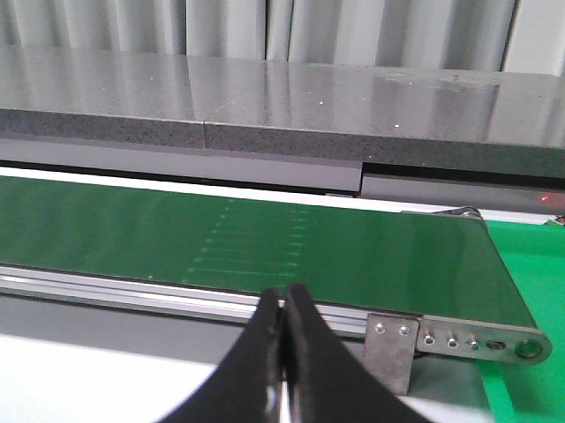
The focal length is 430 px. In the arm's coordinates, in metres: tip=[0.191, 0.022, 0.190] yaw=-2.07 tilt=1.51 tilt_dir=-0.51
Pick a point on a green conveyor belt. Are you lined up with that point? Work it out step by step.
Green conveyor belt: pixel (132, 229)
Spot straight below the gripper: below the picture
Offset right in the picture ≈ -0.128 m
Offset up in the picture ≈ 0.242 m
Picture right, in the arm's axes = (cos(yaw), sin(yaw)) = (cos(-2.07), sin(-2.07)) = (-0.479, -0.878)
Picture up, in the arm's axes = (-sin(yaw), cos(yaw)) = (0.878, -0.479)
Move = offset right * picture right + offset up * picture up = -0.128 * (-0.479, -0.878) + 0.242 * (0.878, -0.479) = (0.274, -0.004) m
Goal = tip + move = (0.191, 0.022) + (0.274, -0.004) = (0.465, 0.018) m
Distance to move = sqrt(0.274^2 + (-0.004)^2) = 0.274 m
Lined up (within 0.02 m)? 0.274 >= 0.02, so no
